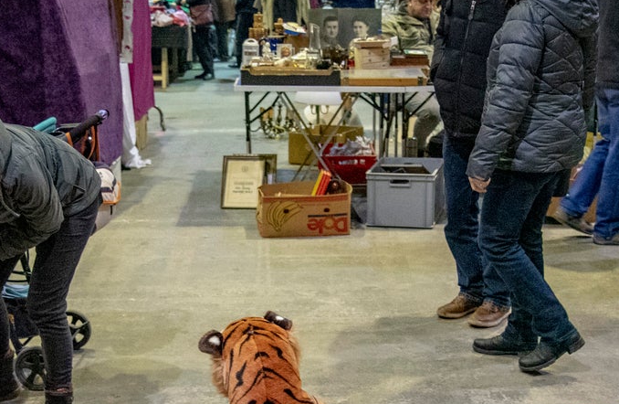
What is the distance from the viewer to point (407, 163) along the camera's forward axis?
685 centimetres

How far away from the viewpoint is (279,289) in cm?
543

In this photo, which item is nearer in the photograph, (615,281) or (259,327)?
(259,327)

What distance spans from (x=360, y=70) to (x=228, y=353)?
153 inches

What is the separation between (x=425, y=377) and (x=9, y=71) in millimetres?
3656

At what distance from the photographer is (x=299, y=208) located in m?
6.39

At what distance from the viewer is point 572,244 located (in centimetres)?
623

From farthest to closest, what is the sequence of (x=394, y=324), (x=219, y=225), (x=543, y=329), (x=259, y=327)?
(x=219, y=225)
(x=394, y=324)
(x=543, y=329)
(x=259, y=327)

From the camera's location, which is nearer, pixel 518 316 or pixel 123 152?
pixel 518 316

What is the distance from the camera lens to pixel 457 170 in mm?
4811

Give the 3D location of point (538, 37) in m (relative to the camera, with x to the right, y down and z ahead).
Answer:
(0.88, -0.63, 3.98)

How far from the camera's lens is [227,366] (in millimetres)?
3093

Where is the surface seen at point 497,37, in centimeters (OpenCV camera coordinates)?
(74, -65, 411)

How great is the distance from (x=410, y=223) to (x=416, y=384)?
2.49m

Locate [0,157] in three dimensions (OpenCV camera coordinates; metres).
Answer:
(-0.97, -0.14, 3.13)

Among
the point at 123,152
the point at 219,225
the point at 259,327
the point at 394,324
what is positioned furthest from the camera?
the point at 123,152

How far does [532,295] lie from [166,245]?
2.79 meters

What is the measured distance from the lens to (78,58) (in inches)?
264

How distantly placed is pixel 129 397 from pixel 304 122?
168 inches

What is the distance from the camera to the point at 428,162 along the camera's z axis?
691 cm

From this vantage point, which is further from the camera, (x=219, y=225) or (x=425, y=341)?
(x=219, y=225)

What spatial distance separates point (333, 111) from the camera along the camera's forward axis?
9185 millimetres

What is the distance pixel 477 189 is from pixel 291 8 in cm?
854
